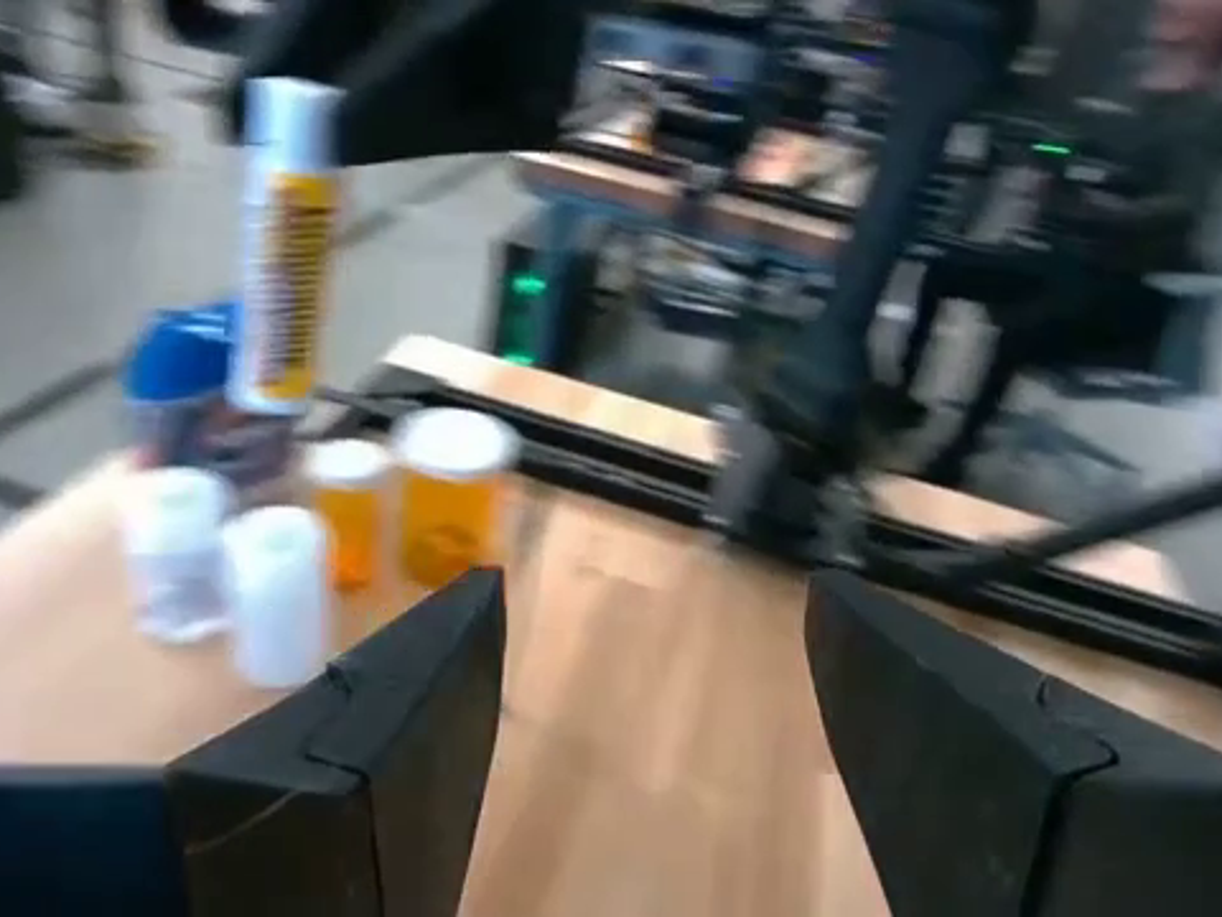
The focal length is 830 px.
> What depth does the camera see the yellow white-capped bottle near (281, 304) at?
Maybe 7.0 in.
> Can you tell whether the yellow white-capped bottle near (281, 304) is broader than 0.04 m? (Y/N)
N.
